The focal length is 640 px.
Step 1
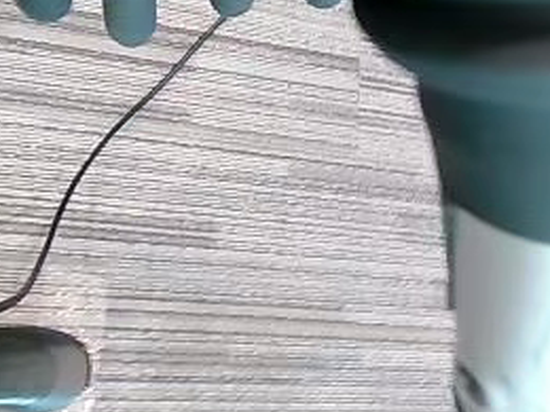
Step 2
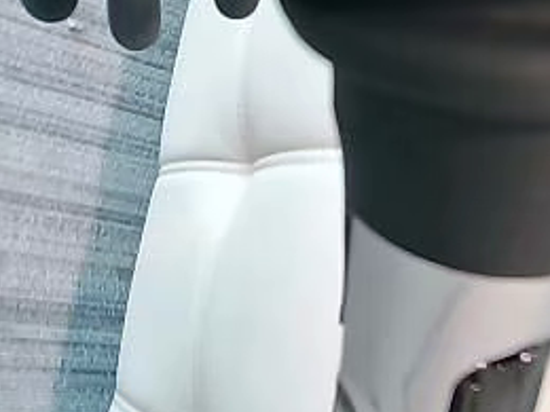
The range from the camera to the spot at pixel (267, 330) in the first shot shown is 63.4 centimeters.
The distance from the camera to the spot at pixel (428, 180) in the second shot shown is 6.6 centimeters.
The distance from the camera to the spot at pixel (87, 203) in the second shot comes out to 61.1 centimeters.
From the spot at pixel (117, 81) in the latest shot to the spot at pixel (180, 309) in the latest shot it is 25.3 centimeters.
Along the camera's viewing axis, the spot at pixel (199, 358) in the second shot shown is 48.3 centimeters out.
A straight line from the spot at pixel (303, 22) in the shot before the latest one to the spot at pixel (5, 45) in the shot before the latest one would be 30.5 centimeters long.
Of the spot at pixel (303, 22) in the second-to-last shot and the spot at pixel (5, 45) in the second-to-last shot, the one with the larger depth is the spot at pixel (303, 22) in the second-to-last shot.
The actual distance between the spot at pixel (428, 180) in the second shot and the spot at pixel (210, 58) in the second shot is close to 52.9 centimeters.
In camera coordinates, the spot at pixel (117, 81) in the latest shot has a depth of 63.1 centimeters.
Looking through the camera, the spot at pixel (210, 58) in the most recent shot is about 57.2 centimeters away.
